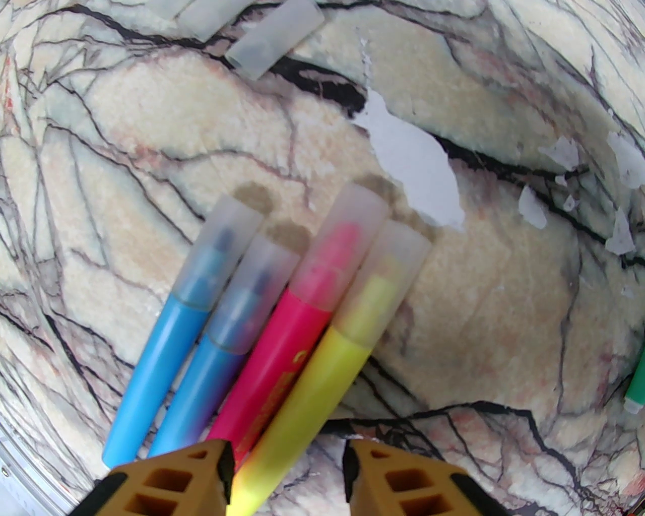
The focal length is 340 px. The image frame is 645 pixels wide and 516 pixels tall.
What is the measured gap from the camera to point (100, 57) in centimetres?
11.7

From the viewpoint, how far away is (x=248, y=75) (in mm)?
106

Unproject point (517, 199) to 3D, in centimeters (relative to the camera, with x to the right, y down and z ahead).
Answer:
(7.7, -2.1, 9.3)

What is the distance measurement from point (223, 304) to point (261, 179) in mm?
42

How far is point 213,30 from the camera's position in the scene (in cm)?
10.8

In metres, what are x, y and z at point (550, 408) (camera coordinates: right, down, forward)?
(0.105, 0.059, 0.093)

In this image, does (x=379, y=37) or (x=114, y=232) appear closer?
(x=379, y=37)

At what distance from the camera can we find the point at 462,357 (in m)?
0.099

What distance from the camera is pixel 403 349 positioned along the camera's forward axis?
103 mm

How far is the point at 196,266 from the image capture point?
100mm

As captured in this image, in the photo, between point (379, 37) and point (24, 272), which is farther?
point (24, 272)

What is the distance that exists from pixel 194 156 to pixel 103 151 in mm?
45

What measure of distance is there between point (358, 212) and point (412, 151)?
28 mm

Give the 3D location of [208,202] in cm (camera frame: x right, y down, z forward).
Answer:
(-2.7, -2.0, 11.1)

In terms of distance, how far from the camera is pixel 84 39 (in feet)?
0.392

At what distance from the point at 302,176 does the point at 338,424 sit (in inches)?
3.34

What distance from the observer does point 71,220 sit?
0.122m

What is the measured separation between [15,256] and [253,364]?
5.58 inches

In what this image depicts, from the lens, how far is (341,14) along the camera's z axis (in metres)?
0.099

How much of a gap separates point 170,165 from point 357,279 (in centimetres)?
7.6
